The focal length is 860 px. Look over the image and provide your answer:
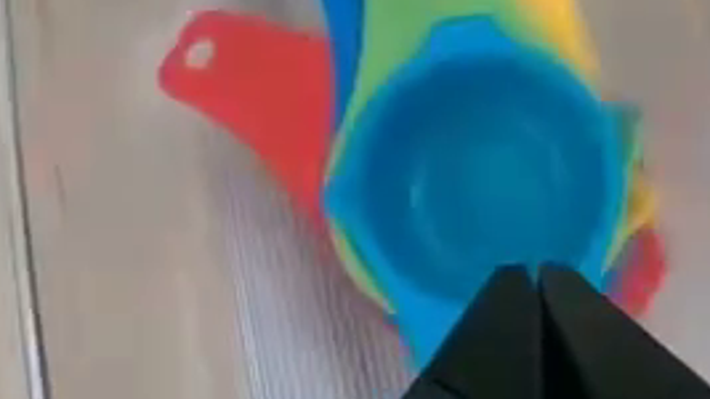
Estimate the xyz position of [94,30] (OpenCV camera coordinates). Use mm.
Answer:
(-88, -58, 303)

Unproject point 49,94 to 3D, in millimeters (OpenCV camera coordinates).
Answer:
(-101, -36, 299)

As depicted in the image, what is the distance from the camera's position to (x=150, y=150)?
291 mm

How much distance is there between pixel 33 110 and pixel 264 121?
0.107 meters

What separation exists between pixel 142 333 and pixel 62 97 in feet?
0.279

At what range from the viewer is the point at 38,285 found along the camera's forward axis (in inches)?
11.23

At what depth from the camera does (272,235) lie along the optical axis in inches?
11.06

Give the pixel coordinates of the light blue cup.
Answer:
(472,176)

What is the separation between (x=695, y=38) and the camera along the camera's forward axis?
28.1 centimetres

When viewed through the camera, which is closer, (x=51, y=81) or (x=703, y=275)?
(x=703, y=275)

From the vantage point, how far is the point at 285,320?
0.274m

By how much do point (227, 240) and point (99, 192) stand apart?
0.045 meters

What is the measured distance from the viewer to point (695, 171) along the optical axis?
0.891 ft

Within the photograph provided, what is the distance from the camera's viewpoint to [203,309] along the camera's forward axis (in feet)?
0.911

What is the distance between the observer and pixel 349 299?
274 mm

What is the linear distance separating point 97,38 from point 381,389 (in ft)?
0.499
